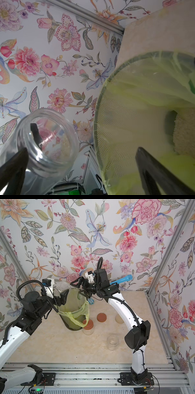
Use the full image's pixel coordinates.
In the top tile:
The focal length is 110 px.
What is the forward (approach-axis) distance from the jaw tips to the yellow-green bag at (140, 81) in centimetres? A rough figure will do. Leave out the unit. 14
If I want the fingers aimed exactly at the yellow-green bag at (140, 81), how do I shift them without going forward in centimetres? A rough figure will do. Leave out the unit. Count right and up as positive. 12, 1
